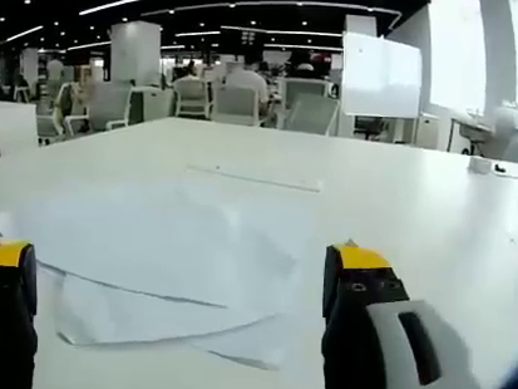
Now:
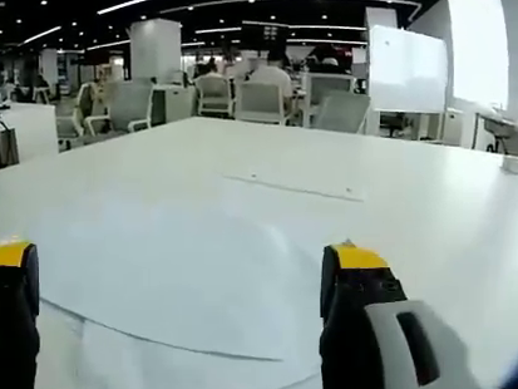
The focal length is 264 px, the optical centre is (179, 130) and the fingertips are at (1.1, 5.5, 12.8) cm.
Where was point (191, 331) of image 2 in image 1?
[154, 282]
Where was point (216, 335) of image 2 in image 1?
[176, 286]
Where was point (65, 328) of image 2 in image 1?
[48, 280]
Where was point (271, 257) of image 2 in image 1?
[237, 235]
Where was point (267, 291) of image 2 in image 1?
[227, 258]
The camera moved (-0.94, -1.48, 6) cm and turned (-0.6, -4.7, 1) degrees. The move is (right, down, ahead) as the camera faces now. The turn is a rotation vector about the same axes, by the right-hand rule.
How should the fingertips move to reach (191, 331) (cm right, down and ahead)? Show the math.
Same point in image 1: (154, 282)
Lens distortion: too large to triangulate
Depth ≈ 17.4 cm
Right of the camera ≈ 1.0 cm
Down from the camera ≈ 16.9 cm
From the fingertips = (right, down, depth) − fingertips = (1.0, 16.9, 17.4) − (1.1, 5.5, 12.8) = (-0.1, 11.4, 4.6) cm
Would the fingertips close on that exact spot? no
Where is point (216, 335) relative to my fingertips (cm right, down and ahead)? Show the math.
Same point in image 1: (176, 286)
Lens distortion: too large to triangulate
Depth ≈ 16.9 cm
Right of the camera ≈ 3.0 cm
Down from the camera ≈ 17.1 cm
From the fingertips = (right, down, depth) − fingertips = (3.0, 17.1, 16.9) − (1.1, 5.5, 12.8) = (1.9, 11.6, 4.1) cm
Would the fingertips close on that exact spot? no
